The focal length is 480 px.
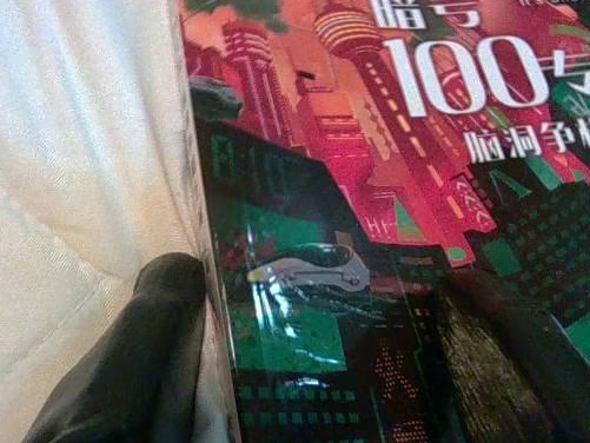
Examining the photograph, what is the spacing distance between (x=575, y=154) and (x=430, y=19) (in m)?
0.05

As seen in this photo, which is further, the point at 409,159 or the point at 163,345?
the point at 409,159

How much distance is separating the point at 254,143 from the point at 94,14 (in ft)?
0.20

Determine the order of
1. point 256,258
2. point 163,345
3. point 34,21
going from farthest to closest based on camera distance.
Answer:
point 34,21 > point 256,258 > point 163,345

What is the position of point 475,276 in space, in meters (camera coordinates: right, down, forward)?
(0.034, 0.011, 0.092)

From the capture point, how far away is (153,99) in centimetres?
11.9

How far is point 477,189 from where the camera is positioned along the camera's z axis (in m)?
0.11

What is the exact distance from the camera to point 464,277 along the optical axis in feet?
0.30

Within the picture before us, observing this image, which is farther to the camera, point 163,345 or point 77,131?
point 77,131

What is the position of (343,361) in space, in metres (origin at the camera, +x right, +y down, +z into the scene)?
(0.009, 0.026, 0.089)

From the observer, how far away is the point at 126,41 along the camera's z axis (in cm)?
12.3

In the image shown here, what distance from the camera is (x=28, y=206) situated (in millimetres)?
103

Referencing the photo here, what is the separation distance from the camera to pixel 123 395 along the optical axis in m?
0.06

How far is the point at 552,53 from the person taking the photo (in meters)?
0.13

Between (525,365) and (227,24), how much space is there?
0.312 feet

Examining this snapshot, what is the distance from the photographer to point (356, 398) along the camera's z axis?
8.7cm

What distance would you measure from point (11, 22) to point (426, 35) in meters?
0.10

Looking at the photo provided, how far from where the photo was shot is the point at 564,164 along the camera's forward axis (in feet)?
0.39

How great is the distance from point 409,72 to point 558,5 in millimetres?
54

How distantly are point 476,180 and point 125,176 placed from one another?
0.08 m

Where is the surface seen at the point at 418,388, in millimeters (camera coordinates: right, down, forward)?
(23, 32, 90)

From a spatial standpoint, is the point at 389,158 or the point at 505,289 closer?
the point at 505,289

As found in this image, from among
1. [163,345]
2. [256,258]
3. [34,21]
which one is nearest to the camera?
[163,345]
